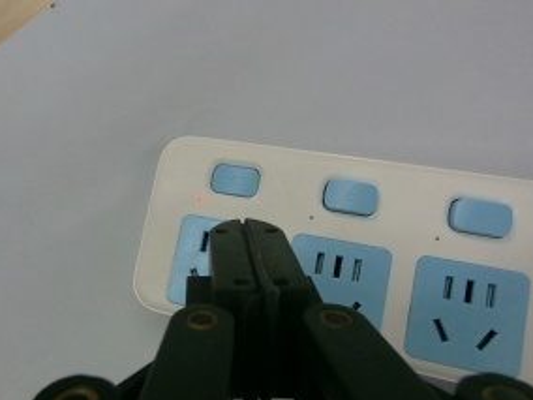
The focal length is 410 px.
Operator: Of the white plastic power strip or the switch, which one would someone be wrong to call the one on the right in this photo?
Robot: the switch
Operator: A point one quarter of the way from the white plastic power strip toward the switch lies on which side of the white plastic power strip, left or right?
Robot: left
